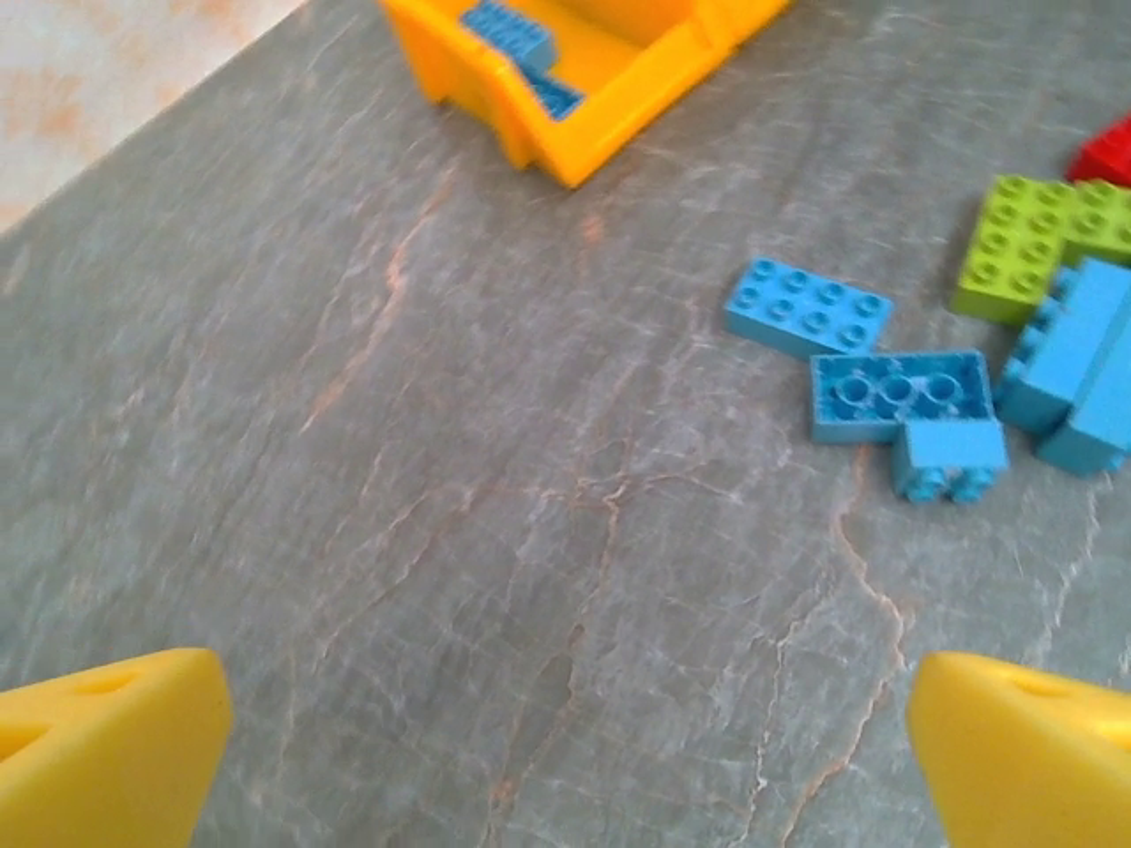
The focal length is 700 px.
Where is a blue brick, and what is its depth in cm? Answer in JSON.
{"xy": [783, 308], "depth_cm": 30.7}
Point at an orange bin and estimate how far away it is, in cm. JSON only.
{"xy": [626, 75], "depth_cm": 35.0}
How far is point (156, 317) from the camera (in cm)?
42.0
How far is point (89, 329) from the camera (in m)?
0.430
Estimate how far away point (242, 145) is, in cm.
47.1
